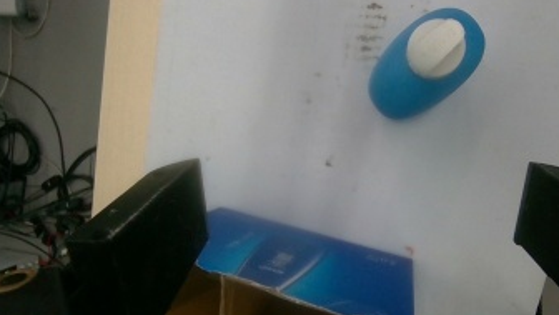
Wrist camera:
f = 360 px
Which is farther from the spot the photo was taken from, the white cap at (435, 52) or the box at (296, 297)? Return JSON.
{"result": "box"}
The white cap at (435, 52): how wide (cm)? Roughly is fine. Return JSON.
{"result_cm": 3}
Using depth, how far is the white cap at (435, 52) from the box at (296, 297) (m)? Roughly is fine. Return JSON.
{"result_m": 0.20}
